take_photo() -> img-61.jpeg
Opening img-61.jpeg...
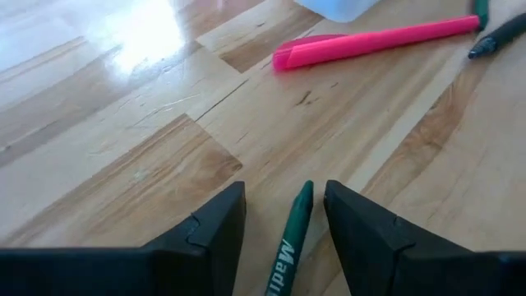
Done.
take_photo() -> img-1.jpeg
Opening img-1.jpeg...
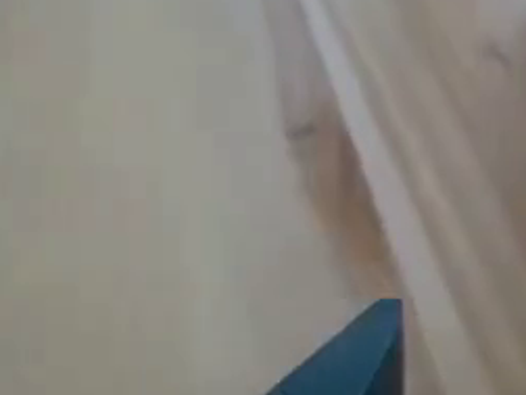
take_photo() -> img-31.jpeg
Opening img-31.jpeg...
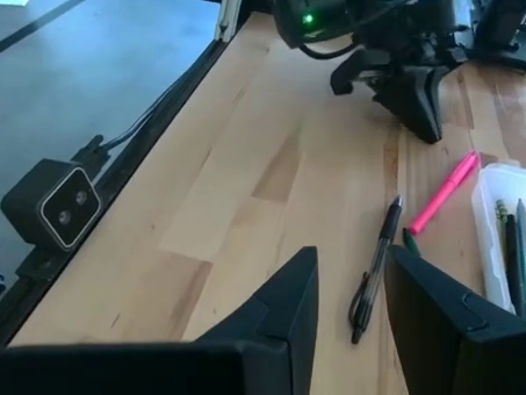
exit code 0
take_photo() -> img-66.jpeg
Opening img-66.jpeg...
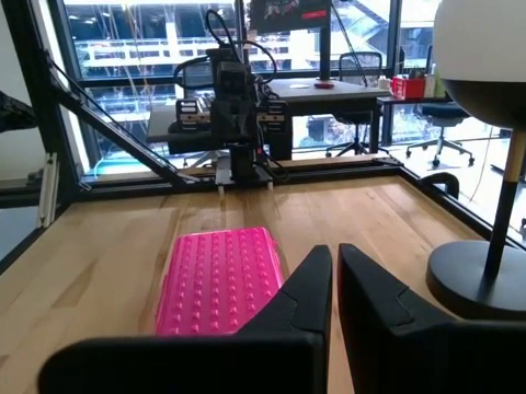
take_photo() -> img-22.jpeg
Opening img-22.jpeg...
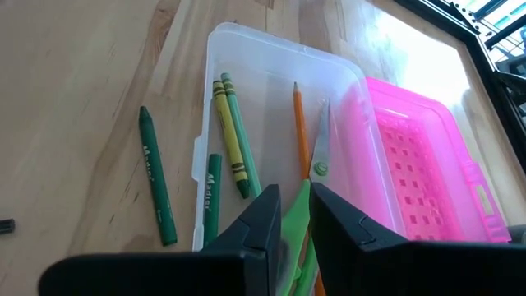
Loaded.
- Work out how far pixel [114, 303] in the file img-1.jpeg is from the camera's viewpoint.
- I'd say 141 millimeters.
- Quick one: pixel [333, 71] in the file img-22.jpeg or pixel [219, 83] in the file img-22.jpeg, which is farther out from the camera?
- Pixel [333, 71] in the file img-22.jpeg, I'd say.
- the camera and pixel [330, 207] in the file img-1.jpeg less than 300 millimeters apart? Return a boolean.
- true
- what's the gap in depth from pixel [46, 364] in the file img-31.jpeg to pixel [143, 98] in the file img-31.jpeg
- Something like 1951 millimeters.
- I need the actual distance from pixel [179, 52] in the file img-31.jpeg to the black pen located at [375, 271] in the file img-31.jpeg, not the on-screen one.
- They're about 2294 millimeters apart.
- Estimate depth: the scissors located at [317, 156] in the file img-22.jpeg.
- Roughly 218 millimeters.
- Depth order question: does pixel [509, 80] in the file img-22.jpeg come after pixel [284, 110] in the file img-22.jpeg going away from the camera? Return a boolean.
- true
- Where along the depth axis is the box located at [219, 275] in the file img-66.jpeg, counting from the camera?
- About 392 millimeters.
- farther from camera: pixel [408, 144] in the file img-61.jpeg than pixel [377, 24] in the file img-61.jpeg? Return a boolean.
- false
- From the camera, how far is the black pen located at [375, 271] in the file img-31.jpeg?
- Somewhere near 275 millimeters.
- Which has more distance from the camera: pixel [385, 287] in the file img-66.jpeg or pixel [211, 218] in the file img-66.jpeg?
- I'd go with pixel [211, 218] in the file img-66.jpeg.
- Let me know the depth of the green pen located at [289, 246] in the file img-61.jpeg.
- 82 millimeters or so.
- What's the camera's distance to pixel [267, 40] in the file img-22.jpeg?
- Roughly 220 millimeters.
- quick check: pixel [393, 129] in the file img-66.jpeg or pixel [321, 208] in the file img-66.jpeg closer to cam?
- Pixel [321, 208] in the file img-66.jpeg is nearer.
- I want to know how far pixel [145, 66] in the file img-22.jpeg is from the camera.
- It's roughly 189 millimeters from the lens.
